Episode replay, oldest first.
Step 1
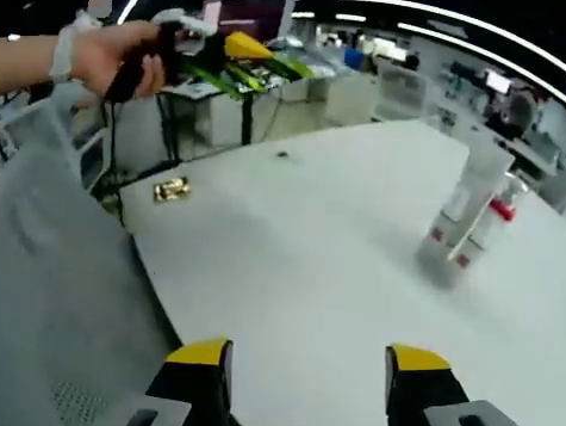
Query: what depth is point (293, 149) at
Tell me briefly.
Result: Around 54.5 cm.
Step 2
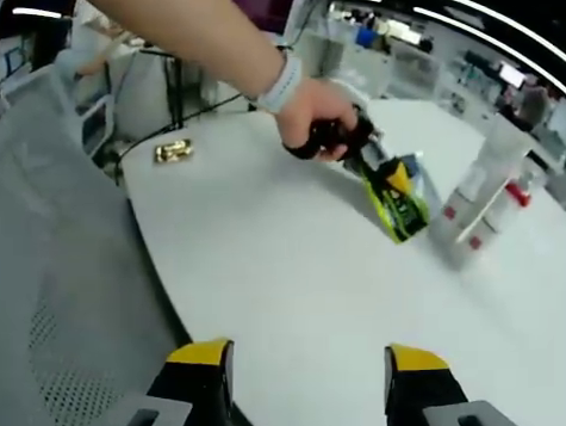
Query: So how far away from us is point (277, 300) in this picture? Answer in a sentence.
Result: I'd say 22.1 cm.
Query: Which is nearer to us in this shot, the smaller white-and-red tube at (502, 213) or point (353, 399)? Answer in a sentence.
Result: That would be point (353, 399).
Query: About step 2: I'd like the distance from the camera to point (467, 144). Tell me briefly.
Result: Maybe 63.3 cm.
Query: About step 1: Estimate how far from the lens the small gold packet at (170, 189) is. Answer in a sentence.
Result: Its depth is about 39.4 cm.
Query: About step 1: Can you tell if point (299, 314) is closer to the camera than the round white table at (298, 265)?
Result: yes
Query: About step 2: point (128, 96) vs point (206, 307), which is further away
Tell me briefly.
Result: Probably point (128, 96).
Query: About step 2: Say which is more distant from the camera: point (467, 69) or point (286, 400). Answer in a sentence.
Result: Point (467, 69) lies farther out.
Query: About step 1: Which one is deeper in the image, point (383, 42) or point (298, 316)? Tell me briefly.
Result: Probably point (383, 42).
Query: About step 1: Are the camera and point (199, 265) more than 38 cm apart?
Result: no
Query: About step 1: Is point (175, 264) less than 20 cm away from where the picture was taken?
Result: no
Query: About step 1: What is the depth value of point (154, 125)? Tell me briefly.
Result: Around 149.7 cm.
